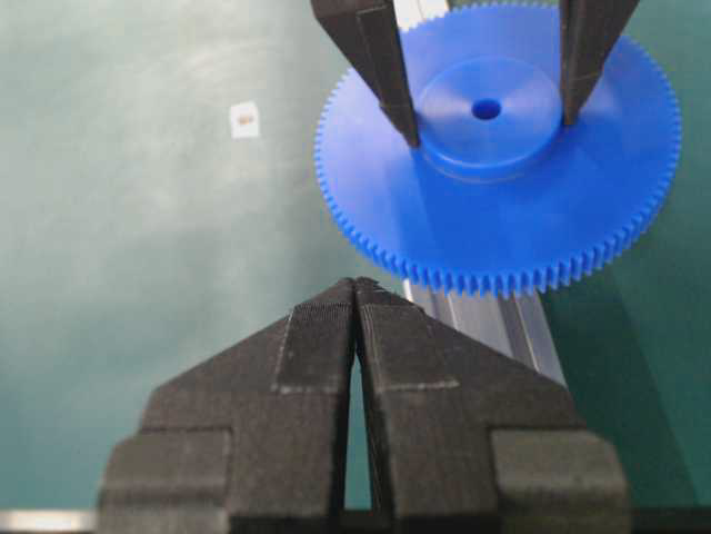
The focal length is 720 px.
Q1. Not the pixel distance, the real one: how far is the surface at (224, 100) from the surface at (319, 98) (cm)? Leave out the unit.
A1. 6.3

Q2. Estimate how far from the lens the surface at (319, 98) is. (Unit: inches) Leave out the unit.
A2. 17.9

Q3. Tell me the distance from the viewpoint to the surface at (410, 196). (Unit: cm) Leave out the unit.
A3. 23.8

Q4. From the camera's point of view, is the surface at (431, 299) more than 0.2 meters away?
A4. yes

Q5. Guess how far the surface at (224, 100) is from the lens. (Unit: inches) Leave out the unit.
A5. 18.4

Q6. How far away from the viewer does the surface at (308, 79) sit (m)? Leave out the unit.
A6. 0.465

